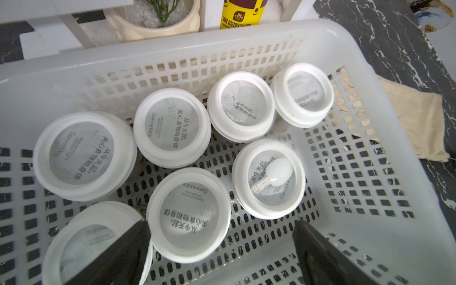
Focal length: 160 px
In the photo, does the yellow bottle appear to the left of the hand?
Nope.
As seen by the hand camera, should the hand move up or down to line up on the yellow bottle?
up
How far off are the gripper fingertips from the white slotted basket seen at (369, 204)? I need it in millimeters. No need to be exact. Number only.
199
Camera view: the small white spoon left or right of the gripper?
right
how far forward along the tool axis is the yellow bottle relative to the finger tips
I need it in millimeters. No need to be exact. Number only.
192
